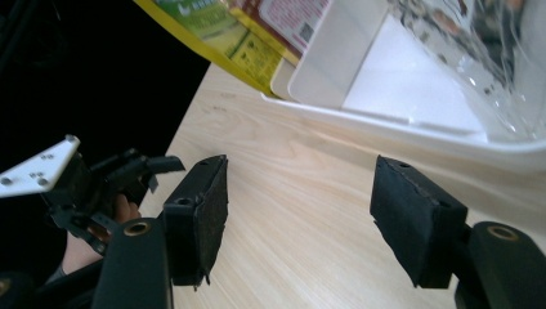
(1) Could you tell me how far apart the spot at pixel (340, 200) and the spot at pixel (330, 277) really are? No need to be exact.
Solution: about 58 millimetres
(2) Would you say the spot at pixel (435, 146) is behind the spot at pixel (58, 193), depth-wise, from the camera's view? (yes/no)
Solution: no
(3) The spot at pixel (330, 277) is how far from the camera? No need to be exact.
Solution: about 204 millimetres
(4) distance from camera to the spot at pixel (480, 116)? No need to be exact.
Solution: about 167 millimetres
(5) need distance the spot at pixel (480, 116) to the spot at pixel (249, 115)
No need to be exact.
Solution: about 262 millimetres
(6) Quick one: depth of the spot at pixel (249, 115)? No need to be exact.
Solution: about 375 millimetres
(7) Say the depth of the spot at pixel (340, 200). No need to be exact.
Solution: about 222 millimetres
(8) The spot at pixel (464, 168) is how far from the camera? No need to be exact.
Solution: about 166 millimetres
